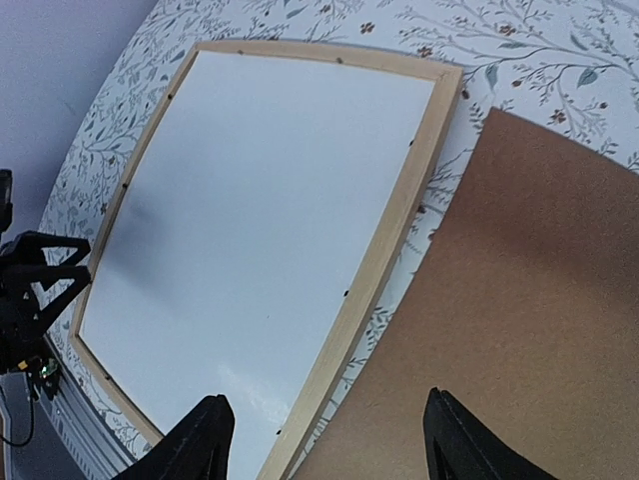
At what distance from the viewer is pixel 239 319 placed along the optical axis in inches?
11.16

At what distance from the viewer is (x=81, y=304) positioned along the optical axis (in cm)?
36.8

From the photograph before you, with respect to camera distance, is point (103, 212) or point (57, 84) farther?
point (57, 84)

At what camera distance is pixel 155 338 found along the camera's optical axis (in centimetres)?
32.2

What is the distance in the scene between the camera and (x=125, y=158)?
420 mm

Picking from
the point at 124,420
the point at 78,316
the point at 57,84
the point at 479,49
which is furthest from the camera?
the point at 57,84

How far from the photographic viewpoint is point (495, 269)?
0.225 metres

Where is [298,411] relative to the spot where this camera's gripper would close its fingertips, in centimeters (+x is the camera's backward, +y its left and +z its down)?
(-14.2, 1.9, 7.9)

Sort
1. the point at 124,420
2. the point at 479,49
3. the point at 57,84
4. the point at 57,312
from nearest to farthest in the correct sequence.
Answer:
the point at 57,312 < the point at 479,49 < the point at 124,420 < the point at 57,84

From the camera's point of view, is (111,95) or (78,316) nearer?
(78,316)

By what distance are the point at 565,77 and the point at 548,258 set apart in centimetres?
16.9

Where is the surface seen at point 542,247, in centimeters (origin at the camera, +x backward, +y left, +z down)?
(-21.5, -16.3, 0.7)

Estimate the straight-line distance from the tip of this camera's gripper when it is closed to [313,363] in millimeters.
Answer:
156

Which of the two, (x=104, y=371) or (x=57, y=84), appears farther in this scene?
(x=57, y=84)

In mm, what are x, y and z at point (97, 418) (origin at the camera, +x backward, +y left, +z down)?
(-348, 304, 245)

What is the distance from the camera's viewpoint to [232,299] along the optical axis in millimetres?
292

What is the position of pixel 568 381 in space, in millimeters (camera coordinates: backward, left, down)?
(-186, -179, 104)

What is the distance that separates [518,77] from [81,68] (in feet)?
2.403

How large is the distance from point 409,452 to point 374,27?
396mm

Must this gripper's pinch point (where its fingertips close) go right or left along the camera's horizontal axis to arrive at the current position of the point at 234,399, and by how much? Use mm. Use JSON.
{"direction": "left", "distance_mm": 77}

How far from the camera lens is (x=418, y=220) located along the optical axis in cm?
25.6

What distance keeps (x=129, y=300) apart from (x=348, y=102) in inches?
12.45

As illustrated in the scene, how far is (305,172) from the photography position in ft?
0.950

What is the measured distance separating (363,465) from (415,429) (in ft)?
0.173

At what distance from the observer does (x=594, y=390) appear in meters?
0.176

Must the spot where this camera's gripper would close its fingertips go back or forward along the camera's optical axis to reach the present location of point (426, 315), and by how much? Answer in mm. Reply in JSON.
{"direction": "forward", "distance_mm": 145}

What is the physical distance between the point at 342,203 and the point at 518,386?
0.194m
